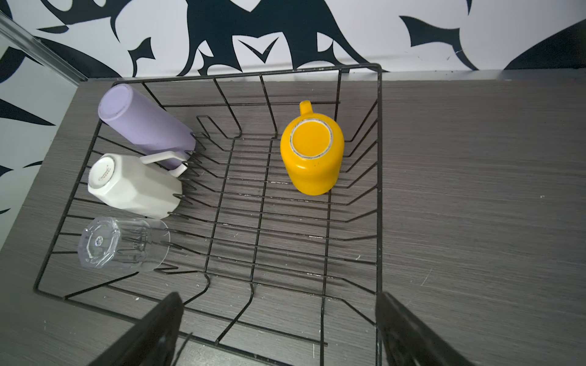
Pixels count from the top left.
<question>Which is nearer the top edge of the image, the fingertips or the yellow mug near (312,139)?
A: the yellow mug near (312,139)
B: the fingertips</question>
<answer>A</answer>
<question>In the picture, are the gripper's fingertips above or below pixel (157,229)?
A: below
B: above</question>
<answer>A</answer>
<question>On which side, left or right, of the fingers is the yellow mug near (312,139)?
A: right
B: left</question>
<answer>A</answer>
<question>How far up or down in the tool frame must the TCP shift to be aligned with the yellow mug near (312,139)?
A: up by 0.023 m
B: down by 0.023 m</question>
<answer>A</answer>
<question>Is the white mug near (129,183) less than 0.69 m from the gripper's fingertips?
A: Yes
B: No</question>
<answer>A</answer>
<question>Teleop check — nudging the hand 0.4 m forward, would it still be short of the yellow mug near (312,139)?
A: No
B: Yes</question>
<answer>A</answer>
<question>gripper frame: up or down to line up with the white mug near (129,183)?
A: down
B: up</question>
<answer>A</answer>
